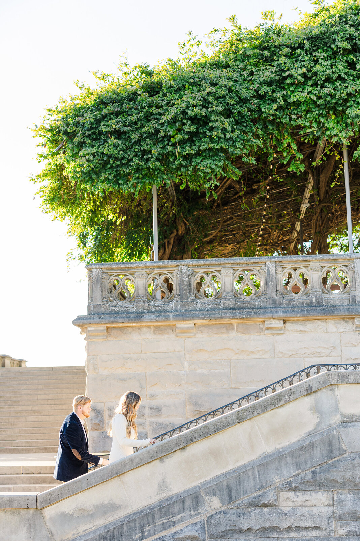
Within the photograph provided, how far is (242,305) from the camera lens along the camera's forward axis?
8983 millimetres

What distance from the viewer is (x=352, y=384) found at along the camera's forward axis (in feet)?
17.3

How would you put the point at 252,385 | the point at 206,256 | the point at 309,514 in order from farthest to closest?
1. the point at 206,256
2. the point at 252,385
3. the point at 309,514

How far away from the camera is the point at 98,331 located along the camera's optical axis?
8927mm

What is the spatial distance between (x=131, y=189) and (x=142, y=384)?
3469mm

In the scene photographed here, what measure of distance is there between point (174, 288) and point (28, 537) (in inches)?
189

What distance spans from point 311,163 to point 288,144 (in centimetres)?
90

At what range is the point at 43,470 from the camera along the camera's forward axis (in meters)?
7.81

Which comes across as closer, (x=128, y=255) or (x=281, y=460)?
(x=281, y=460)

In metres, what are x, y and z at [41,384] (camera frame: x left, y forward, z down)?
(3.35, 12.99, 2.76)

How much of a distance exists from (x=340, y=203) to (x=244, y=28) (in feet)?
21.8

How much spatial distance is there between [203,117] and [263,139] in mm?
1337

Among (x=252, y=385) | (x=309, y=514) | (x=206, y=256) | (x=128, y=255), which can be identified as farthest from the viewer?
(x=206, y=256)

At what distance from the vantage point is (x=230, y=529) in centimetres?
509

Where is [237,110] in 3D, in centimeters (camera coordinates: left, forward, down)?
(-101, 968, -284)

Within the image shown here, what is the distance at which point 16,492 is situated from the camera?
7548 mm

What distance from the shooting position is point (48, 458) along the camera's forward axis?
8949mm

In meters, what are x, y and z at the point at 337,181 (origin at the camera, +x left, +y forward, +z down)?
(-4.03, 13.98, -2.28)

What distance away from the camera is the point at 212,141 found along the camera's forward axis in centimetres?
970

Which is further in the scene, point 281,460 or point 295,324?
point 295,324

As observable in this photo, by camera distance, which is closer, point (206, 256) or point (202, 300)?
point (202, 300)

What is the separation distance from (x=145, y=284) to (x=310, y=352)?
296 cm

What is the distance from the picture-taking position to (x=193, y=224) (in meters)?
13.6
